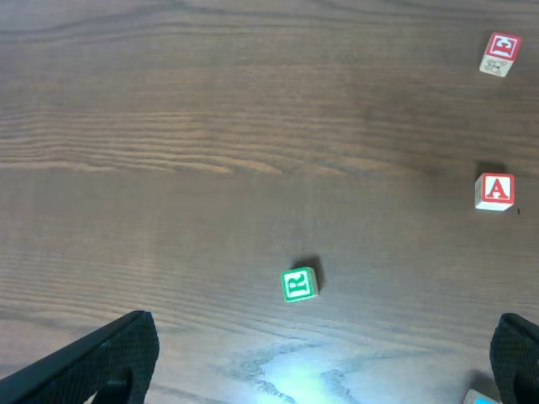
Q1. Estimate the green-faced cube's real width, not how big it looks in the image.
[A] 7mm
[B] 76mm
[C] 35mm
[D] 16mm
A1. [C]

